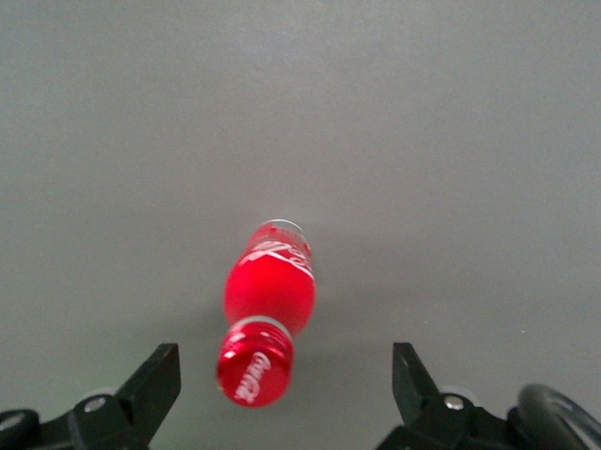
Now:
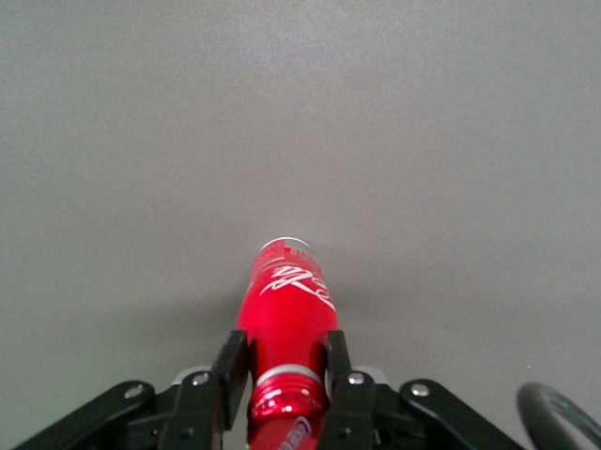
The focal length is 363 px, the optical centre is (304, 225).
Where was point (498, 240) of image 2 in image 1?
[485, 211]
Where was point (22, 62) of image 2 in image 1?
[30, 69]
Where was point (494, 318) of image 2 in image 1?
[486, 287]
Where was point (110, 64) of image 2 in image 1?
[110, 65]
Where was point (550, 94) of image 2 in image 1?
[526, 68]
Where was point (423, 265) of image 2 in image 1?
[413, 239]
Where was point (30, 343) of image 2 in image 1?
[50, 330]
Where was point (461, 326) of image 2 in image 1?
[455, 297]
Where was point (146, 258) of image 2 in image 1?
[151, 244]
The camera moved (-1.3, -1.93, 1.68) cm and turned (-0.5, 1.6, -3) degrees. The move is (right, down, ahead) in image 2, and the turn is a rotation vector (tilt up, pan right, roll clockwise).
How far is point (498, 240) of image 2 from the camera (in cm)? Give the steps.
In image 1: (485, 211)
Lens distortion: small
With the camera's turn undone = (485, 211) rotated by (0.5, -1.6, 3) degrees = (473, 217)
Shift in x = 473 - 498 = -25 px
Pixels from centre = 473 - 304 = 169 px
Depth = (focal length * move right - pixels from centre * move ahead) / shift = (363 * (-1.3) - 169 * 1.68) / (-25) = (-471.9 - 283.92) / (-25) = -755.82 / (-25) = 30.2 cm
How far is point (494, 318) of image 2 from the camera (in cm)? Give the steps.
In image 1: (486, 287)
Lens distortion: small
With the camera's turn undone = (486, 287) rotated by (0.5, -1.6, 3) degrees = (470, 292)
Shift in y = 292 - 318 = -26 px
Pixels from centre = 292 - 225 = 67 px
Depth = (focal length * move down - pixels from centre * move ahead) / shift = (363 * (-1.93) - 67 * 1.68) / (-26) = (-700.59 - 112.56) / (-26) = -813.15 / (-26) = 31.3 cm
